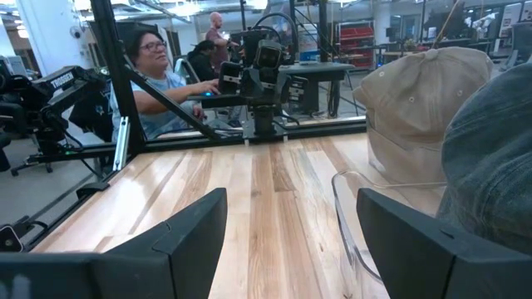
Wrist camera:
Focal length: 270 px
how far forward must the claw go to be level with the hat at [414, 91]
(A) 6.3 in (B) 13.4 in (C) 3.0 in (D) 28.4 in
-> B
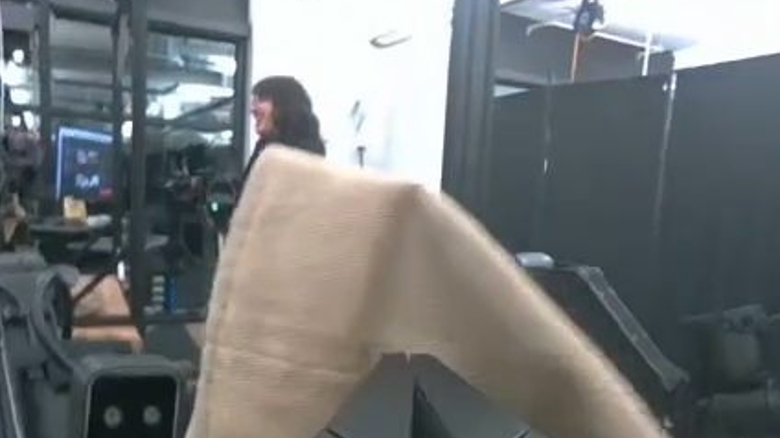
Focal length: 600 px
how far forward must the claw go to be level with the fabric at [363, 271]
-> 0.6 in.
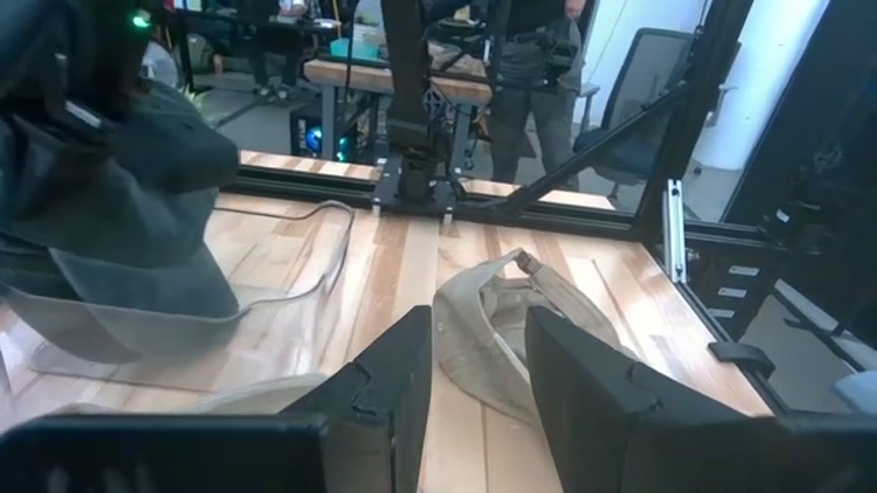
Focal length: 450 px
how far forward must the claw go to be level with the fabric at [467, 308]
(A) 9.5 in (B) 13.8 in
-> A
